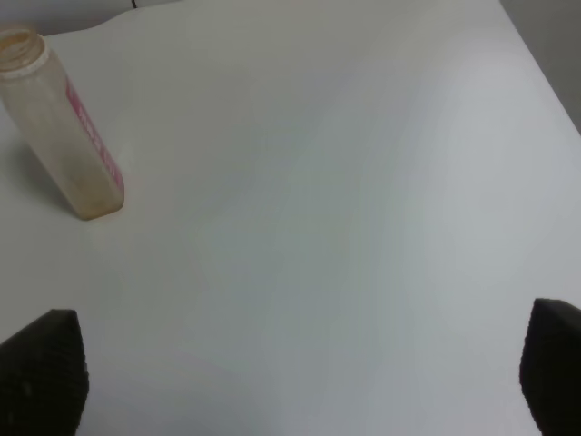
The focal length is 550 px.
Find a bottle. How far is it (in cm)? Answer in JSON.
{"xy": [39, 95], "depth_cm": 33.8}
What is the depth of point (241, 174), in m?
0.46
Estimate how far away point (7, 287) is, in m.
0.40
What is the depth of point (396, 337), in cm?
36.0
